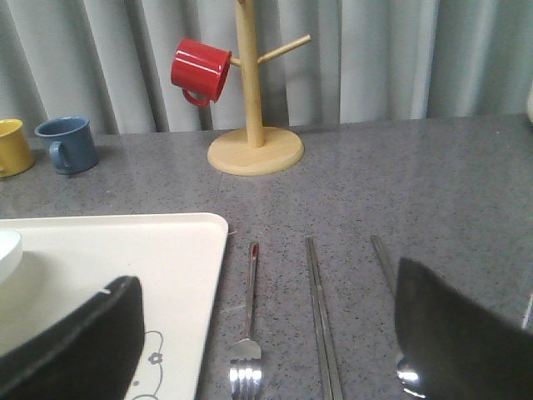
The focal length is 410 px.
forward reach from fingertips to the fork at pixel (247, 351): 17 cm.
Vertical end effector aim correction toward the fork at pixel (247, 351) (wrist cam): Down.
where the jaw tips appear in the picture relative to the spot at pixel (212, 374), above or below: Above.
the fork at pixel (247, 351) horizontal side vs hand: Left.
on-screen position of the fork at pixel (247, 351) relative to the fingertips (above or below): Below.
